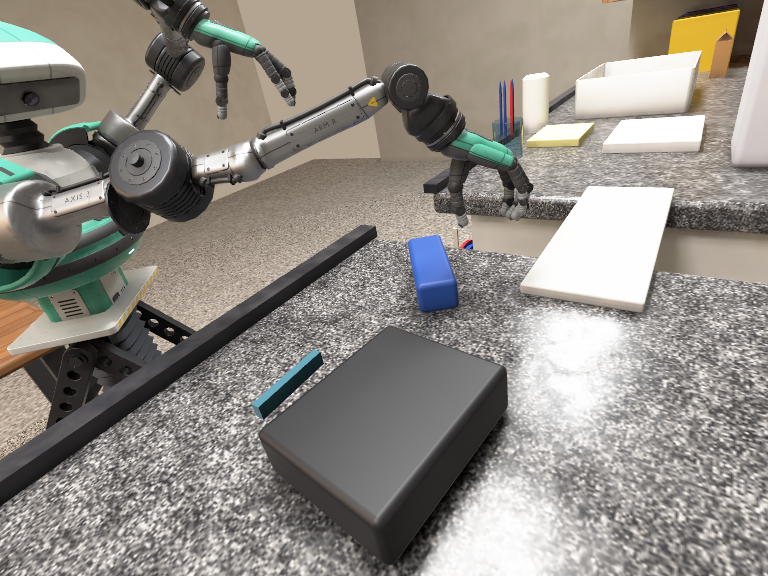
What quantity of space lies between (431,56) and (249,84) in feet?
10.905

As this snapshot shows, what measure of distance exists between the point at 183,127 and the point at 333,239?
3817mm

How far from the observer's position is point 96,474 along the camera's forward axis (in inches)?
17.96

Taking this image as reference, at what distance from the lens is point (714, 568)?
288 millimetres

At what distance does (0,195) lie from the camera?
51.8cm

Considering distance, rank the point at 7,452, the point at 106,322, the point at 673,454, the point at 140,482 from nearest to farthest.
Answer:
the point at 673,454
the point at 140,482
the point at 106,322
the point at 7,452

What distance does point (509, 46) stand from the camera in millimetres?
4534

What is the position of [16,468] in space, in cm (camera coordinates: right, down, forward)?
(-39.9, 19.6, 45.0)

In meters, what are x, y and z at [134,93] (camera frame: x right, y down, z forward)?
(-3.281, -2.558, 5.449)

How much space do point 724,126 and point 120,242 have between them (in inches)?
62.21

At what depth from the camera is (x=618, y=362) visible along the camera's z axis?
1.542 ft

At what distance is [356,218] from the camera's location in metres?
4.205

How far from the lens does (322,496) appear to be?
0.342 m

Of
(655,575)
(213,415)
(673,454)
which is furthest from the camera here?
(213,415)

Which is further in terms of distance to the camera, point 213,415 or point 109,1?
point 109,1

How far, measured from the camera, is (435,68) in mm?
5102

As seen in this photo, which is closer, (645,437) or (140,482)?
(645,437)

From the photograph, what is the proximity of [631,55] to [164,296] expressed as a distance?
13.974ft

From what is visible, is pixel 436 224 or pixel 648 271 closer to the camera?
pixel 648 271

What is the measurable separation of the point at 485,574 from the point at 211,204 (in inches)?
239.34

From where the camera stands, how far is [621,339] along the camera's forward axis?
1.646ft

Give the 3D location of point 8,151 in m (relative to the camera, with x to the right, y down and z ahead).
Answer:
(-0.638, -0.232, 0.704)

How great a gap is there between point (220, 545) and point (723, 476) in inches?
16.87
